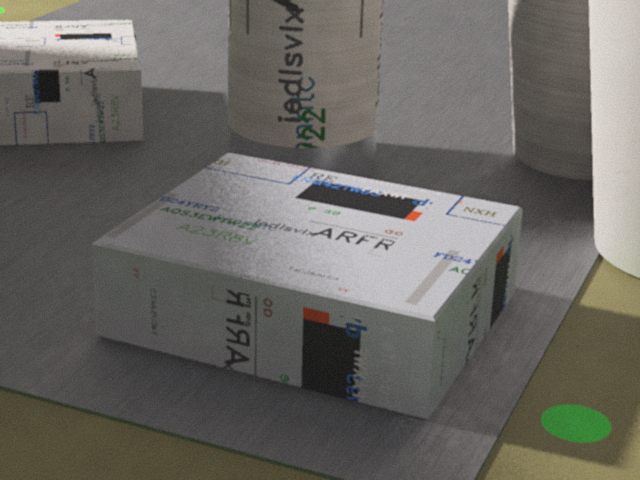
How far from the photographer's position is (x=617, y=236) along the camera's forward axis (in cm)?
38.2

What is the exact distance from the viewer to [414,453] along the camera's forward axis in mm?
293

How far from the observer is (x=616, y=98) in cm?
36.3

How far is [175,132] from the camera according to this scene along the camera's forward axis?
48.6 centimetres

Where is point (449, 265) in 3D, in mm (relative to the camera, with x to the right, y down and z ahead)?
(32, 6, 319)

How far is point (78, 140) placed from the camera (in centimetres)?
47.1

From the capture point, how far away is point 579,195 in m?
0.44

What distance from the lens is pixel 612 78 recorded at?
362 millimetres

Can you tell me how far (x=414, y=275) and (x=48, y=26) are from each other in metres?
0.26

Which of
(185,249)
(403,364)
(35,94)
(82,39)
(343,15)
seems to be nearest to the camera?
(403,364)

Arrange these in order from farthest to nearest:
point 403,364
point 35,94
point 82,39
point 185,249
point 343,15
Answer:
point 82,39 > point 35,94 > point 343,15 > point 185,249 > point 403,364

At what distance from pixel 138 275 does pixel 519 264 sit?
12.4 centimetres

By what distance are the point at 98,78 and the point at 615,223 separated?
195 mm

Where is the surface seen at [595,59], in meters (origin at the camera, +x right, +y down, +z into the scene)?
(0.080, -0.053, 0.371)

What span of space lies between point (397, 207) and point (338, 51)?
8.7 cm

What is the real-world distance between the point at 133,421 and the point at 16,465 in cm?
3.0

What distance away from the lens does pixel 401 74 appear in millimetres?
563

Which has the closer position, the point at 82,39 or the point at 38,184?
the point at 38,184

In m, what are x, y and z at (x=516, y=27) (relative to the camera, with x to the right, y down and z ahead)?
(0.069, -0.075, 0.447)

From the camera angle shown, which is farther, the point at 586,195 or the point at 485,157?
the point at 485,157

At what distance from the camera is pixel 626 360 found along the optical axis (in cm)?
33.7

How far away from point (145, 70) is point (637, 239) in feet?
0.85

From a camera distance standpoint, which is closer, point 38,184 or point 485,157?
point 38,184
